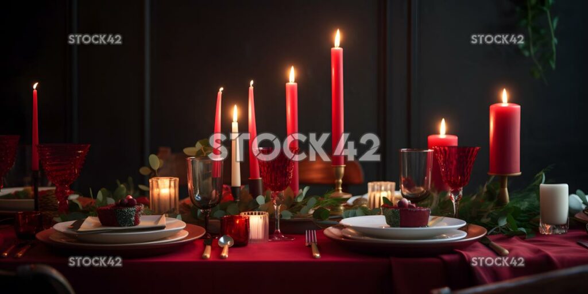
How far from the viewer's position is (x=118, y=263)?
1.06 m

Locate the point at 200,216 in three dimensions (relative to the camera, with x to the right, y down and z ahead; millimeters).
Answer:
(-221, 164, 1405)

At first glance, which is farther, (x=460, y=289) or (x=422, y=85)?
(x=422, y=85)

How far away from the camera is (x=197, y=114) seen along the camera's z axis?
12.1 ft

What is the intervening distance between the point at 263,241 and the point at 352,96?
101 inches

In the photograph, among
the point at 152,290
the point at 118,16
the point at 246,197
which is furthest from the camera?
the point at 118,16

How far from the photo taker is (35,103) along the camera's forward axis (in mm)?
1470

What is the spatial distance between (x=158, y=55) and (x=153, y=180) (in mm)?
2327

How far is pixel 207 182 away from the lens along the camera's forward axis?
4.16ft

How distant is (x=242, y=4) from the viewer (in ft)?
12.1

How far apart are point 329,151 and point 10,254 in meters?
2.65

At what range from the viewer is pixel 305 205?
4.70 feet

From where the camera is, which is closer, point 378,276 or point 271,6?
point 378,276

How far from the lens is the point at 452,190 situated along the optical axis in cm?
129

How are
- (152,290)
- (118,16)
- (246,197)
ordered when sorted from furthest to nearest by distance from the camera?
(118,16)
(246,197)
(152,290)

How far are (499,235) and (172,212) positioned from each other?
774 mm

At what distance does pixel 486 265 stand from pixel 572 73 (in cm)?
323

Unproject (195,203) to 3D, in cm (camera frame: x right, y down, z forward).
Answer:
(-21, 12, 128)

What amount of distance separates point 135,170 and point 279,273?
2806 mm

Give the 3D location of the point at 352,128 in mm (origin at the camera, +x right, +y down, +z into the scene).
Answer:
(366, -117, 3750)

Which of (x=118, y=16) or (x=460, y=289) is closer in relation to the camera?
(x=460, y=289)

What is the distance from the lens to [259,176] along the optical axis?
4.90 ft

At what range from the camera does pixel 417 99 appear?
3.79m
